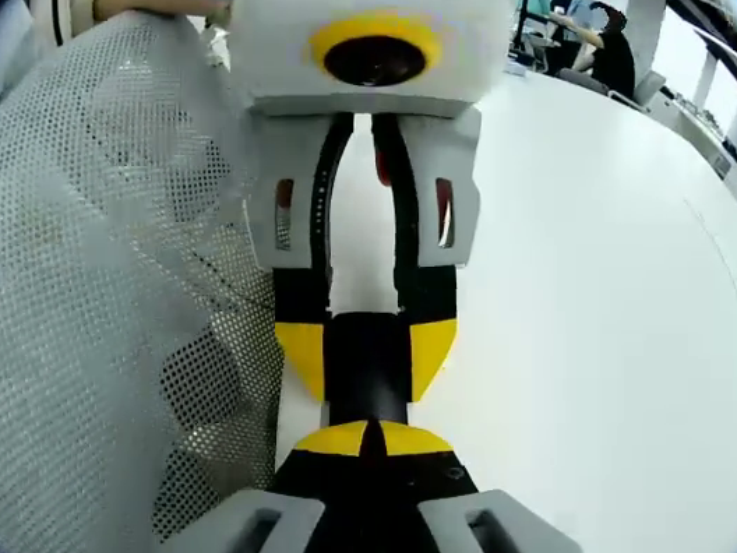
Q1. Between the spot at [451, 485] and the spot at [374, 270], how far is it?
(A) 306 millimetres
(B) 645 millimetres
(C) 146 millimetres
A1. C

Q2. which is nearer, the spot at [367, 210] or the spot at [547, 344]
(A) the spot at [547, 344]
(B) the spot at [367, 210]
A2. A

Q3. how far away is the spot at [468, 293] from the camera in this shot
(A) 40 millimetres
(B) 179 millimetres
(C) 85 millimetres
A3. B

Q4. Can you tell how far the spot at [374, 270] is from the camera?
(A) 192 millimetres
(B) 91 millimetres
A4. A

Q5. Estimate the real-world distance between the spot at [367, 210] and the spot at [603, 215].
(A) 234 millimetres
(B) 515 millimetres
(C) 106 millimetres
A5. A

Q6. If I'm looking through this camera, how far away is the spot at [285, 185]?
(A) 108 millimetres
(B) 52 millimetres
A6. A

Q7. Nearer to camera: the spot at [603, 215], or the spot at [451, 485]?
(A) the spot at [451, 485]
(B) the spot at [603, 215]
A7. A

